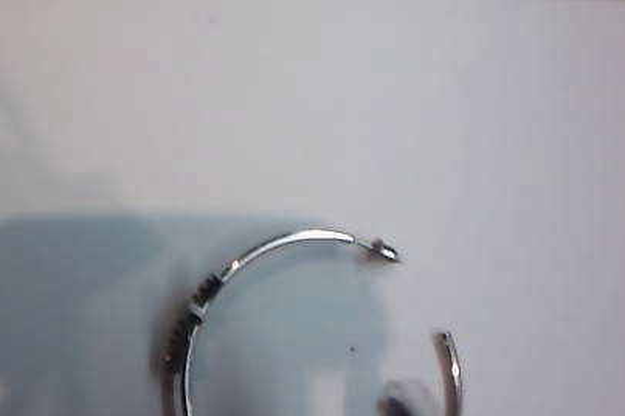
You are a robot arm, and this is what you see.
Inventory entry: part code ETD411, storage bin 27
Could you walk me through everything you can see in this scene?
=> A shiny metal hoop with an open gap lies on a smooth, pale surface, with its lower part cut off by the bottom of the photo. Dark ridged detailing marks its left side, and soft bluish-grey shadows or reflections spread across the left and lower parts of the surface.
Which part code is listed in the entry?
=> ETD411
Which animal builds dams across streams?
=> The beaver
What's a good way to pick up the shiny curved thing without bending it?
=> Grip it lightly by the thicker part of the band and avoid squeezing the thin post at its end.
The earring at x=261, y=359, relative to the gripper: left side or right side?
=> Right!
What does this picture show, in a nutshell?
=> It shows a close view of a silvery open hoop that looks like an earring, resting on a plain pale surface.
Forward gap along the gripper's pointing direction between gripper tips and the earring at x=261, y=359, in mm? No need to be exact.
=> 27 mm.
